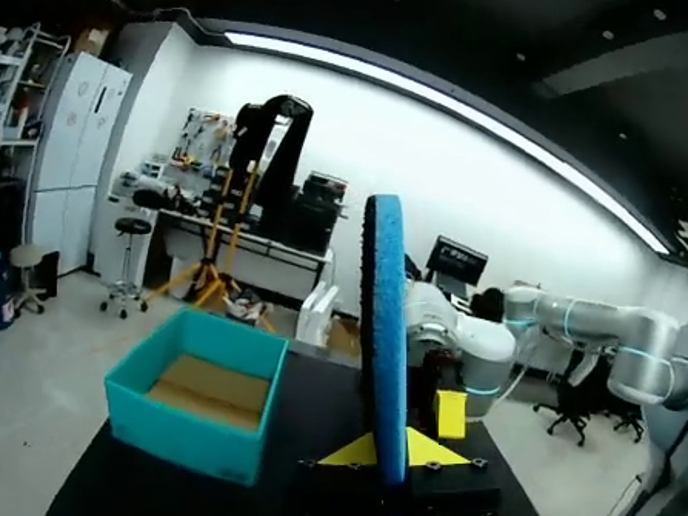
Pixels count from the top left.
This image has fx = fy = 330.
Prompt: What's the camera depth reading for the spot at pixel (502, 356)? Round it. Use a full sentence.
Response: Measured from the camera, the spot at pixel (502, 356) is 0.4 metres away.

Prompt: Depth estimate for the spot at pixel (251, 456), please. Round it. Use a full sentence.
Response: From the lens, the spot at pixel (251, 456) is about 0.4 metres away.

Prompt: How far off is the spot at pixel (233, 179) from whoever took this picture? Round it. Use a full sentence.
Response: The spot at pixel (233, 179) lies at roughly 2.6 metres from the camera.

Prompt: Estimate how far from the lens the spot at pixel (647, 156) is. Round it. Use a full sentence.
Response: From the look of it, the spot at pixel (647, 156) is 2.5 metres from the camera.

Prompt: When you look at this photo, can you tell me which of the two, the spot at pixel (497, 438) or the spot at pixel (670, 290), is positioned farther away from the camera that took it? Use a full sentence.
Response: Between the spot at pixel (497, 438) and the spot at pixel (670, 290), the greater distance from the camera belongs to the spot at pixel (670, 290).

Prompt: I'd like the distance from the camera to the spot at pixel (427, 330). Round it. Use a full sentence.
Response: The z-distance from the camera to the spot at pixel (427, 330) is 0.4 metres.

Prompt: So how far is the spot at pixel (670, 290) from the spot at pixel (647, 156)? Round it. Use a full sentence.
Response: As the crow flies, the spot at pixel (670, 290) to the spot at pixel (647, 156) is 2.5 metres.

